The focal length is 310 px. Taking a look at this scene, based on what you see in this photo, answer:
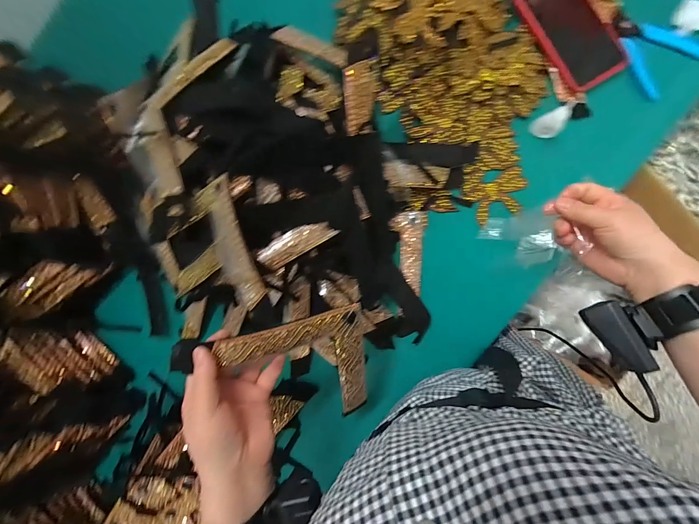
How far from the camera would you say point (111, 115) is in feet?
1.215

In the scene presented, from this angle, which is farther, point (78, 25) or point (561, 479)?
point (78, 25)

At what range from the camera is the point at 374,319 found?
0.450 m

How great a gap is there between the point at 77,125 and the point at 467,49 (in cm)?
60.0

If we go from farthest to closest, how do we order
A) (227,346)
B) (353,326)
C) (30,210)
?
(30,210)
(353,326)
(227,346)

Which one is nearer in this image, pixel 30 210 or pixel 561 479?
pixel 561 479

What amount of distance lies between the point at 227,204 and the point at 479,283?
1.190ft

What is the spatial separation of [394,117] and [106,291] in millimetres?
543

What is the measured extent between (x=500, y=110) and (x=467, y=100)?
4.8cm

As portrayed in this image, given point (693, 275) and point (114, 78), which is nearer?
point (693, 275)

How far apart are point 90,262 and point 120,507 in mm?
345

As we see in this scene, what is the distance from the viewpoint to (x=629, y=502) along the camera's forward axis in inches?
5.03

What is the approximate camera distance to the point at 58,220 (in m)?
0.445

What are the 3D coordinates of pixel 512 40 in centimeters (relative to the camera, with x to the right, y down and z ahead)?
(22.8, -30.8, 43.5)

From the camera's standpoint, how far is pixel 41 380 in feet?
1.468

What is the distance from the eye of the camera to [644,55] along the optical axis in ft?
1.349

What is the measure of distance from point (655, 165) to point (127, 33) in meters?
0.965

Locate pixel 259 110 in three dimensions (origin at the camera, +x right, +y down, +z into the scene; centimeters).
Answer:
(-10.6, -17.9, 36.9)

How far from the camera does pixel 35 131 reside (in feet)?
1.370

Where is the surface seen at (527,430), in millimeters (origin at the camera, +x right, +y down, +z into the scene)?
(99, 94, 173)

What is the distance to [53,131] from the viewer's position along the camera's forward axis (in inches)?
17.56

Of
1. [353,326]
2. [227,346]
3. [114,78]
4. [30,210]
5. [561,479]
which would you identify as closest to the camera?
[561,479]

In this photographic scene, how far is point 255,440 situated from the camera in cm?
26.9
